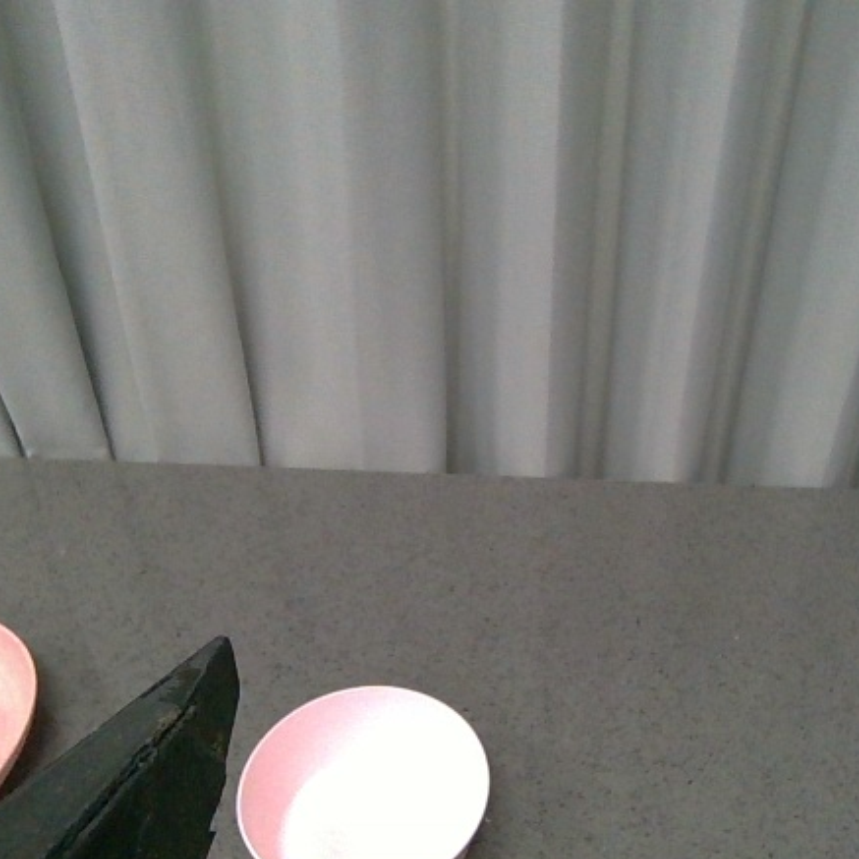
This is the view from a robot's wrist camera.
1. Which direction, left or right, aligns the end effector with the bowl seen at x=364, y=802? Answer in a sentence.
The bowl seen at x=364, y=802 is positioned to the gripper's left.
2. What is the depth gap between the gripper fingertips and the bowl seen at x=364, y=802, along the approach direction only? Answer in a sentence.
To be level with the bowl seen at x=364, y=802, the gripper must still advance 20.0 centimeters.
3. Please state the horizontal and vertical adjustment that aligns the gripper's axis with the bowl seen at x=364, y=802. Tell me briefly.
It's 7.0 centimeters left and 28.9 centimeters down.
